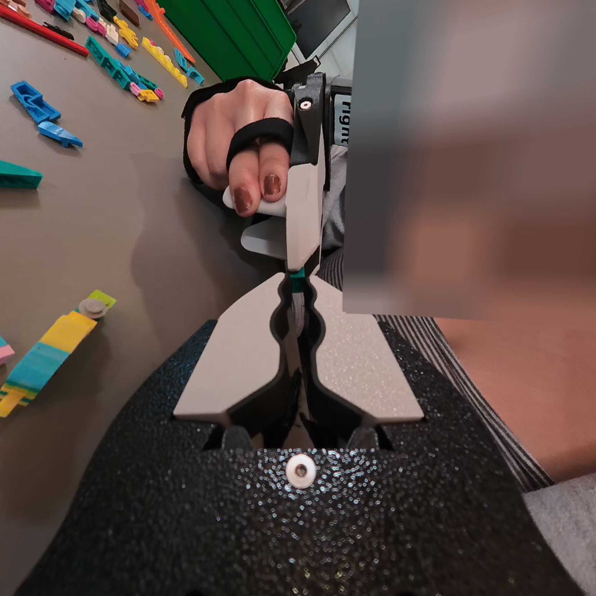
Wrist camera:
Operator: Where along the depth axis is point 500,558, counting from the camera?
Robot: 1.6 in
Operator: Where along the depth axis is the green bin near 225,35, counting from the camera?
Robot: 14.4 in
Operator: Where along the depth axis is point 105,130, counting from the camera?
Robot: 6.3 in
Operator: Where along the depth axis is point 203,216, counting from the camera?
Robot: 7.8 in
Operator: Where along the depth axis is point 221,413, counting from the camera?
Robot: 2.5 in
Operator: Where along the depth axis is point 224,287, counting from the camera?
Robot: 7.1 in
